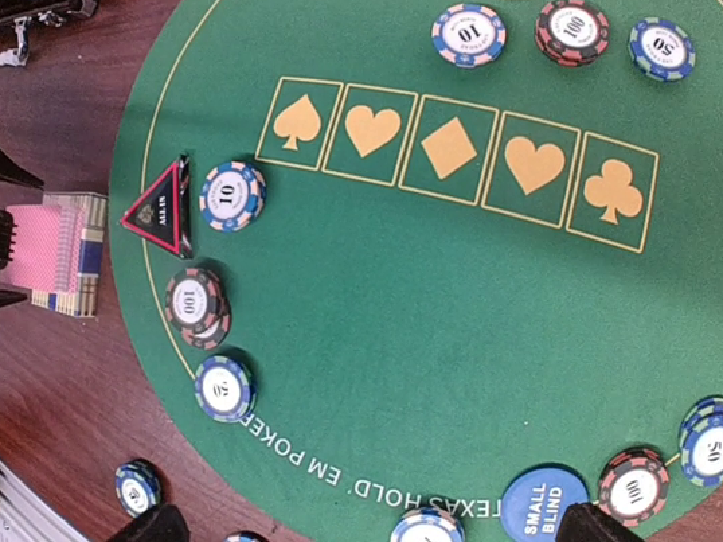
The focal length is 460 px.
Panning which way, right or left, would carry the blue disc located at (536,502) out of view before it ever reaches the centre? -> left
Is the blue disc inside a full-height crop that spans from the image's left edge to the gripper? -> no
